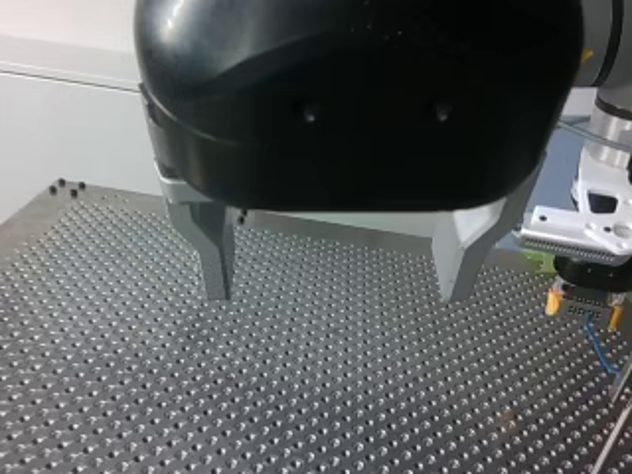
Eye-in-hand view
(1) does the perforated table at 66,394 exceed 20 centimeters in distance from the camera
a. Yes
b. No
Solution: a
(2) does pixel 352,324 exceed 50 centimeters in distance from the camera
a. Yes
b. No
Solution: a
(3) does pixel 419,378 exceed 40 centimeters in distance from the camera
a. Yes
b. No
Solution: a
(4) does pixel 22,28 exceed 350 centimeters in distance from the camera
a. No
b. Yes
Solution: a
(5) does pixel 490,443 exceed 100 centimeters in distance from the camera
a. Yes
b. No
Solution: b
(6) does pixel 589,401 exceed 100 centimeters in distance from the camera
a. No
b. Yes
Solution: a
